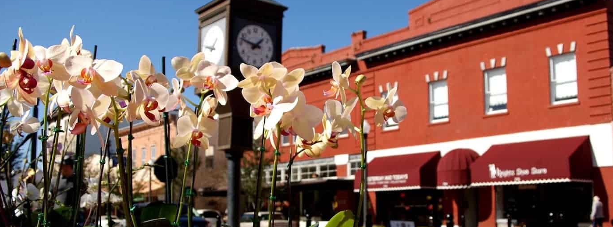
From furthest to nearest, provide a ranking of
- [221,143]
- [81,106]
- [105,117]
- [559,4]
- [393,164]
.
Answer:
[393,164] > [559,4] > [221,143] > [105,117] > [81,106]

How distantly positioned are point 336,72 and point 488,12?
2134cm

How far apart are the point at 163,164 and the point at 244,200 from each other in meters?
29.7

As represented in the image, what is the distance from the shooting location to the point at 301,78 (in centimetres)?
144

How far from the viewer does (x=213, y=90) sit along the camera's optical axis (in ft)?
4.95

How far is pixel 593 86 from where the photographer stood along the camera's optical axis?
18.9 meters

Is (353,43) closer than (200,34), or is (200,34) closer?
(200,34)

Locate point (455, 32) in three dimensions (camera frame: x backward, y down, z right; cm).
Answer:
(-2240, -273, 504)

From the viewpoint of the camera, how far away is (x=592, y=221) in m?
18.6

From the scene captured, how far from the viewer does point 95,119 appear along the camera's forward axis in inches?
53.0

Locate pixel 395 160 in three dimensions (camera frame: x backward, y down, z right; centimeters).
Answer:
(-2381, 168, 322)

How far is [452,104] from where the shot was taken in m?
22.8

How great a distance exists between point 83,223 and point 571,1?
18.4 meters

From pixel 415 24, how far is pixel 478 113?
4.59 metres

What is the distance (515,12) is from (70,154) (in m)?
18.3

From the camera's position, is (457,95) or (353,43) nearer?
(457,95)

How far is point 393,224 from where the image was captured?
8036 mm

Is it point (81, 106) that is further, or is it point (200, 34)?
point (200, 34)

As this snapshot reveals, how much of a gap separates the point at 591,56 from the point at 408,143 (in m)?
7.27

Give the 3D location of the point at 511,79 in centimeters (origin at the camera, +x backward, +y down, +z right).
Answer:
(-2098, -108, 648)

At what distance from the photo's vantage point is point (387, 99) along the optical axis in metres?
1.80

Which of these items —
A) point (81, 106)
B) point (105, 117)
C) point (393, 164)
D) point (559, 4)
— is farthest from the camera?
point (393, 164)

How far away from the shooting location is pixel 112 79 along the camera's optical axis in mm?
1273
